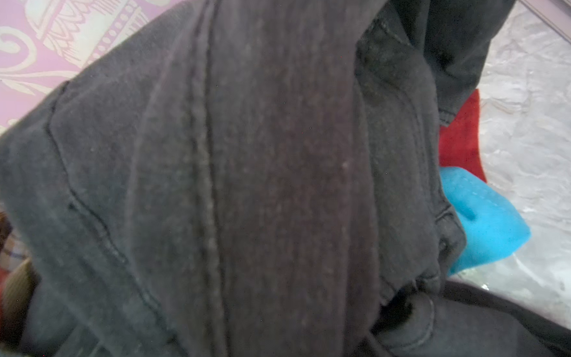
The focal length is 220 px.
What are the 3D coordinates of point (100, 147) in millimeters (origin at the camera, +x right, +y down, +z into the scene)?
(-55, -9, 65)

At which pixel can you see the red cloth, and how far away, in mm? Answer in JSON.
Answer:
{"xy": [462, 139], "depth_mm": 164}

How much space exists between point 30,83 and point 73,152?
0.742 ft

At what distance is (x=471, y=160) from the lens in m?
0.162

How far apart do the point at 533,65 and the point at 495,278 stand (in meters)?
0.145

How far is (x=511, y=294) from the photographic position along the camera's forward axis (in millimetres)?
148

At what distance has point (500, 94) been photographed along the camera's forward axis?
15.9cm

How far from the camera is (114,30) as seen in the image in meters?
0.196

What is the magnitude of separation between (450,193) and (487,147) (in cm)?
5.4

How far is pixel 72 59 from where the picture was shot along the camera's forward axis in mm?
198

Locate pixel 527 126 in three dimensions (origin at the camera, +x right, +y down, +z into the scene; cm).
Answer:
(17.1, -3.4, 15.2)

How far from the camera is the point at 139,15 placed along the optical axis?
0.641 ft

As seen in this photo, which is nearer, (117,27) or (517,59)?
(517,59)

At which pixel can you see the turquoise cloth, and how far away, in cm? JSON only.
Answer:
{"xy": [485, 216], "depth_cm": 13.6}

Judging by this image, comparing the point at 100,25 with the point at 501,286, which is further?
the point at 100,25

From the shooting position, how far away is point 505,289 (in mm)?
149

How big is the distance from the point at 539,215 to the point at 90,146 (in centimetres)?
24.6

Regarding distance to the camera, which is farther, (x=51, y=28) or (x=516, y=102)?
(x=51, y=28)

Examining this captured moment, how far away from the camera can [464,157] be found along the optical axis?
0.163m
